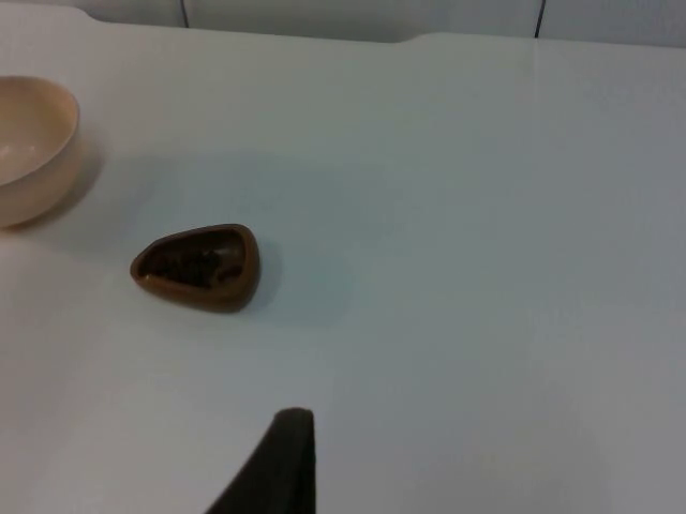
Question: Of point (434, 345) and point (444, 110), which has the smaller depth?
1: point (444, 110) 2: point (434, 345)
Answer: 2

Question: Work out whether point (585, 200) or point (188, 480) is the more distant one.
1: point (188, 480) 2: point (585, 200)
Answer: 2

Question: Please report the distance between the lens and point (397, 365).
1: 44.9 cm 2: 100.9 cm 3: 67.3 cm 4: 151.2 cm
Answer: 1

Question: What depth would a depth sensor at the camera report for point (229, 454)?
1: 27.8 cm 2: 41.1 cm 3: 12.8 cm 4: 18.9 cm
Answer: 2

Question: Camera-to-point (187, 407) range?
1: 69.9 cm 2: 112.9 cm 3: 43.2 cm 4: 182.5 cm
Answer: 3

